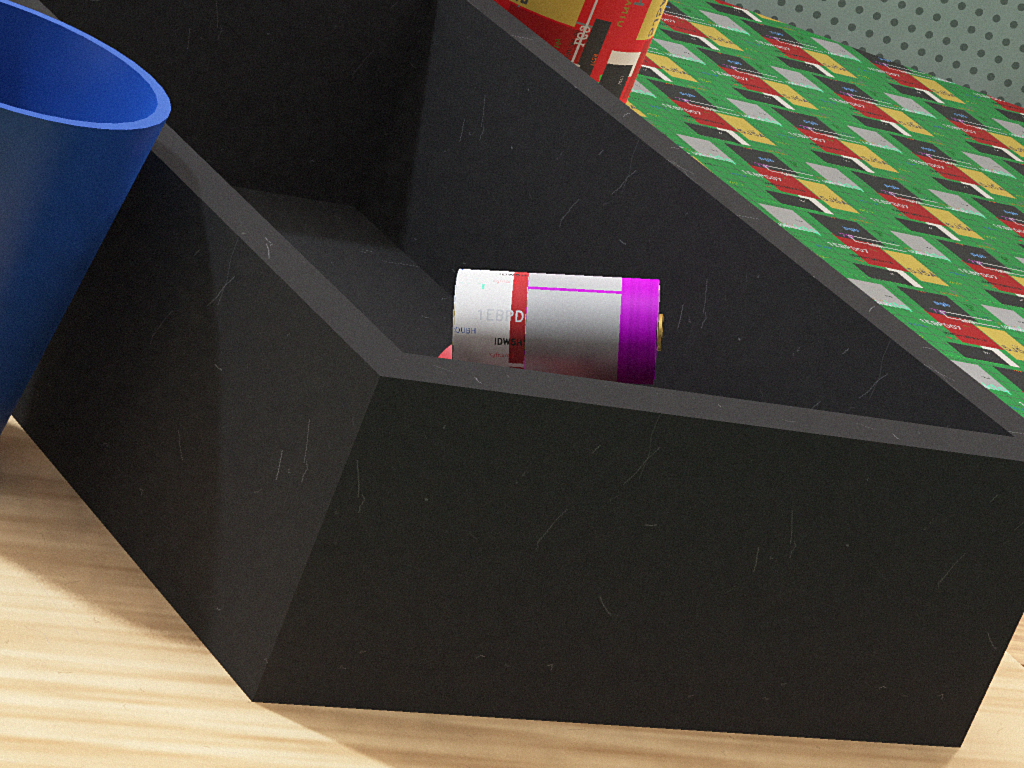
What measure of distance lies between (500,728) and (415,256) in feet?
0.933

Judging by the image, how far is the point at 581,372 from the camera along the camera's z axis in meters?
0.892

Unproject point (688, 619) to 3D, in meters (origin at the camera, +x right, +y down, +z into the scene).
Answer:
(0.038, 0.051, 0.789)

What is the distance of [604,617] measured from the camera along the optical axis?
0.776 meters

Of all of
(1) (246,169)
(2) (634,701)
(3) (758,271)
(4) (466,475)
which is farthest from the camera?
(1) (246,169)

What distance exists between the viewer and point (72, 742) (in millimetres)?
691

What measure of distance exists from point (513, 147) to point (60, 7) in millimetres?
129

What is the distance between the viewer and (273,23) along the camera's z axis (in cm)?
101.3

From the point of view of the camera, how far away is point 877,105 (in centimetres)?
431.0

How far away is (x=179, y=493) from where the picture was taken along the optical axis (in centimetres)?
76.7

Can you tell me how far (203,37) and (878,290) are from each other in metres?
2.595

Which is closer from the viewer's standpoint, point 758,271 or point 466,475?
point 466,475

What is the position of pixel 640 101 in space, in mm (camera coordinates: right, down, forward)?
(138, -303, 3898)

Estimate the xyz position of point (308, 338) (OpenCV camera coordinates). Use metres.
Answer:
(-0.041, -0.009, 0.734)

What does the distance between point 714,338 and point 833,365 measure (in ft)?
0.151

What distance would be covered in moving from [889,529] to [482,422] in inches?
4.74

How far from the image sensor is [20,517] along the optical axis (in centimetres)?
77.7

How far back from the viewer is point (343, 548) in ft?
2.393

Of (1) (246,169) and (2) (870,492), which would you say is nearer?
(2) (870,492)

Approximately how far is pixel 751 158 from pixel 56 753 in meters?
3.200

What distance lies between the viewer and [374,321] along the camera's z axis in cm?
97.1

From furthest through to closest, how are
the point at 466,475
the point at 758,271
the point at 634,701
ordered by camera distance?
the point at 758,271
the point at 634,701
the point at 466,475

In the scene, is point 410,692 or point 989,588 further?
point 989,588
